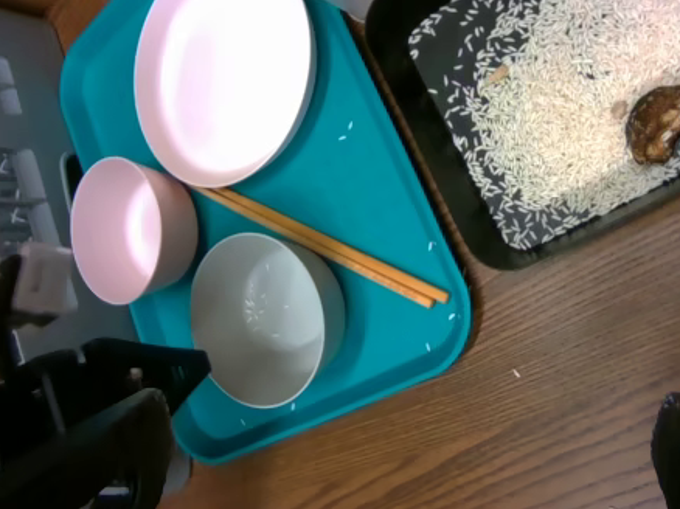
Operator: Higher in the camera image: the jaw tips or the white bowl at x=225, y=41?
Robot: the white bowl at x=225, y=41
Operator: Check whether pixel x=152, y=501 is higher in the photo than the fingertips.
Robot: no
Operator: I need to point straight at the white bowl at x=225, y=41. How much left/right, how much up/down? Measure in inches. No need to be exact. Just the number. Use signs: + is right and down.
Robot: [-6, -2]
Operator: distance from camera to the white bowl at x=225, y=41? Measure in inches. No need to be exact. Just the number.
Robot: 16
